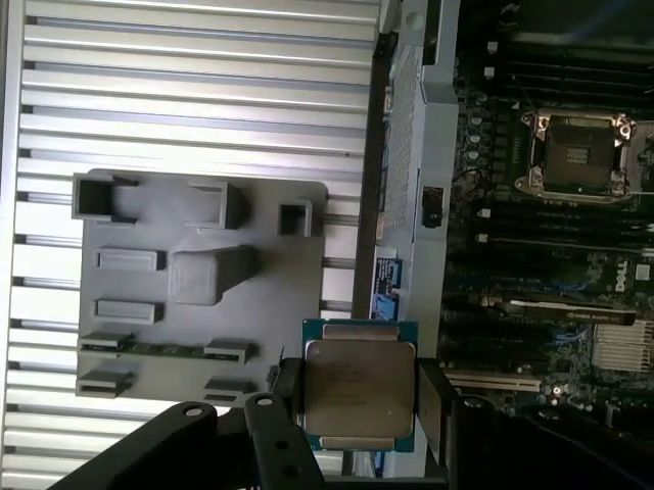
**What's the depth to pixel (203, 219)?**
36.2 cm

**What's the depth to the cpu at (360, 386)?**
15.7 cm

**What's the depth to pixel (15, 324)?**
37.6 cm

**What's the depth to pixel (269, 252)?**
36.4 cm

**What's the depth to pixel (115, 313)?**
36.0 cm

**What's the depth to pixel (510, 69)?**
33.8 cm

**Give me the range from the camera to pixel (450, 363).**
34.5 cm

